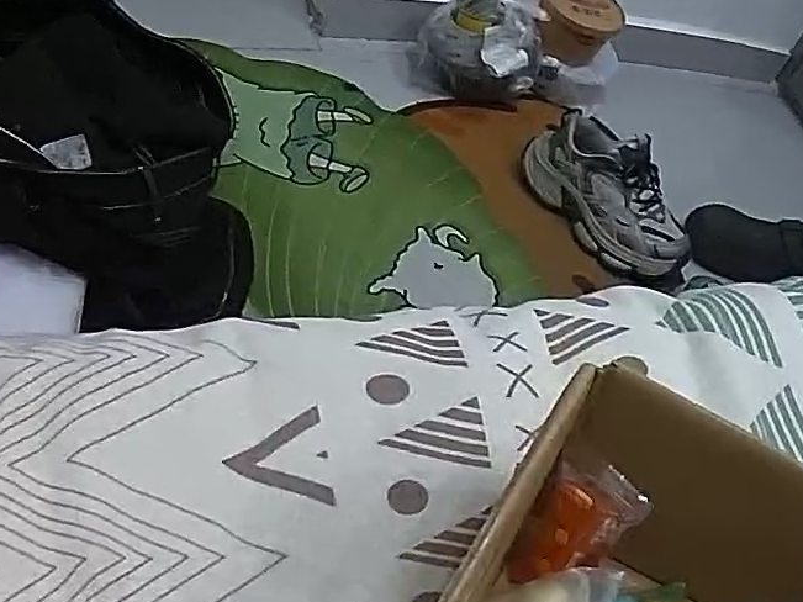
<question>After exchanging the two side halves of this picture, would the right half contain the grey sneaker?</question>
<answer>no</answer>
<question>If each half of the frame held a separate inventory, which half's inventory, right or left, would contain the grey sneaker?</question>
<answer>right</answer>
